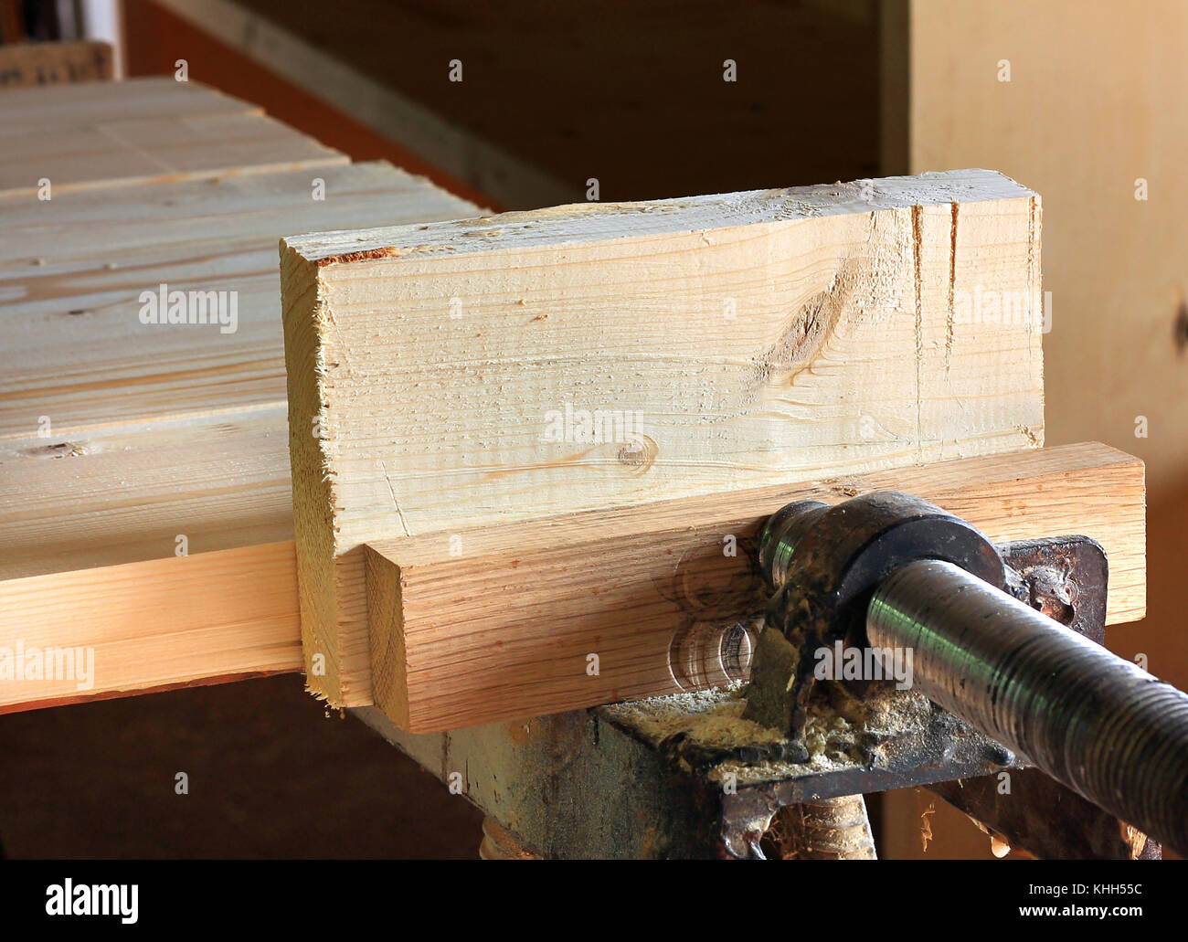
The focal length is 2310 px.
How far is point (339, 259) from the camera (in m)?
0.56
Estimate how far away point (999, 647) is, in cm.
52.4
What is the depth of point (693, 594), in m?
0.60
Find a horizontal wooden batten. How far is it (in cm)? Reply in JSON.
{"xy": [675, 580], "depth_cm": 59.5}
